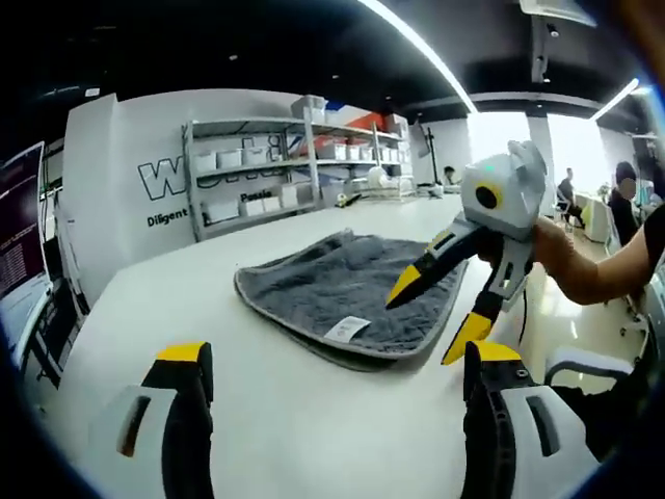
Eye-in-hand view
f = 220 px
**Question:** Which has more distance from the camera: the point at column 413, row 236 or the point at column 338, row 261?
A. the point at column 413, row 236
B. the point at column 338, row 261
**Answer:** A.

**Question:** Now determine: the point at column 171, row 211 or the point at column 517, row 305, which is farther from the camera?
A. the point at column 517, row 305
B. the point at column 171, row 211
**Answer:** B.

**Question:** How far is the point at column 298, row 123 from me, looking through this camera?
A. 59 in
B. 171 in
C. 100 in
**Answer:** C.

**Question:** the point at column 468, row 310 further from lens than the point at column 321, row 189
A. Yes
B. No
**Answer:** B.

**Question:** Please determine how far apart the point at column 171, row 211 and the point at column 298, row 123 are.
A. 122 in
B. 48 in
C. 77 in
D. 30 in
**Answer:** C.

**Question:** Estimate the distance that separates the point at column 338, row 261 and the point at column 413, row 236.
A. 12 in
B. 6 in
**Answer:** A.

